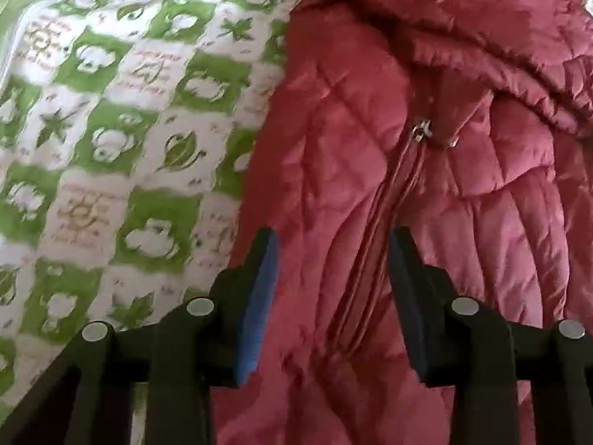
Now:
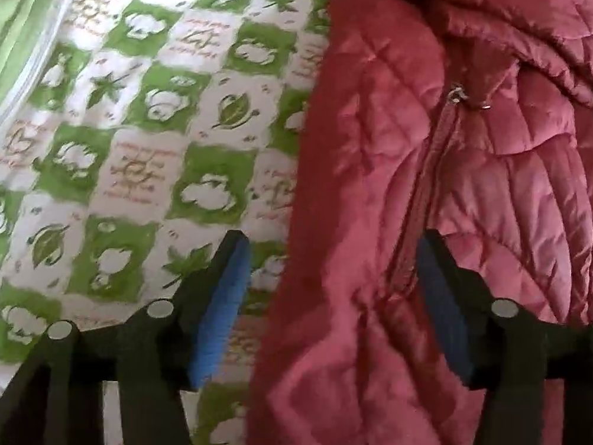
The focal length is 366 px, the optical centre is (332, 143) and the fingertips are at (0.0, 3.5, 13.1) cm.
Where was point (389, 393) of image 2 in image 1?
out of view
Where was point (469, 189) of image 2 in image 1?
[428, 235]
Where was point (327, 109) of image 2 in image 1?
[274, 152]
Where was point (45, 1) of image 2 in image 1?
[0, 31]
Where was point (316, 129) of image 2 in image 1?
[261, 173]
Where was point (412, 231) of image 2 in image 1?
[360, 284]
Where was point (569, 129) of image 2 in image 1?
[546, 160]
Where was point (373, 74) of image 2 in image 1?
[325, 114]
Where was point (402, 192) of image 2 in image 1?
[351, 244]
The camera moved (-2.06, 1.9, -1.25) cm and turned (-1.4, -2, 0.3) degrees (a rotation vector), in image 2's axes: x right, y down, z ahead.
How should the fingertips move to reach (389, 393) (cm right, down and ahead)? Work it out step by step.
In image 1: out of view, so can't triangulate
Depth by eye ≈ 11.2 cm
Right of the camera ≈ 2.1 cm
Down from the camera ≈ 9.3 cm
Offset = (right, down, depth) − fingertips = (2.1, 9.3, 11.2) − (0.0, 3.5, 13.1) = (2.1, 5.8, -1.9) cm
Would the fingertips close on that exact spot? no
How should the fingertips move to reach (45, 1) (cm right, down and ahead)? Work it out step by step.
In image 1: (0, 31)
Lens distortion: too large to triangulate
Depth by eye ≈ 17.5 cm
Right of the camera ≈ -19.4 cm
Down from the camera ≈ -9.5 cm
Offset = (right, down, depth) − fingertips = (-19.4, -9.5, 17.5) − (0.0, 3.5, 13.1) = (-19.4, -13.0, 4.4) cm
Would the fingertips close on that exact spot? no
